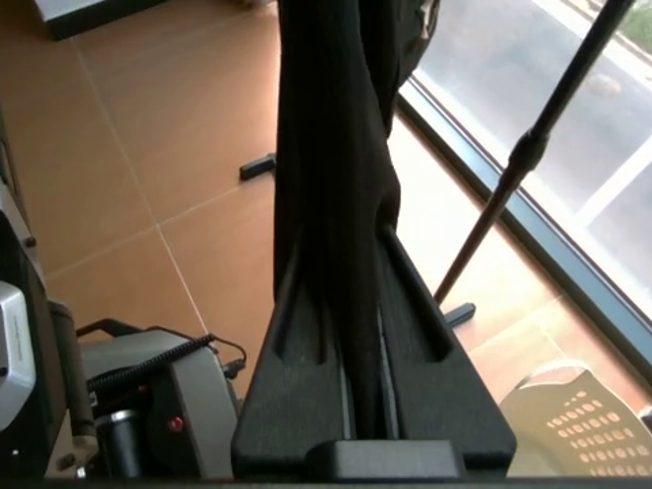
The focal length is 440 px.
**Question:** depth check: the spot at pixel (102, 272) beyond the spot at pixel (177, 76)? (yes/no)
**Answer:** no

**Question:** Distance, the spot at pixel (614, 273) to the spot at pixel (486, 321)? (in meters) Number only.
**Answer:** 0.37

**Question:** How much distance separates the camera from the spot at pixel (500, 118)? (in meters) Number only.
**Answer:** 1.41

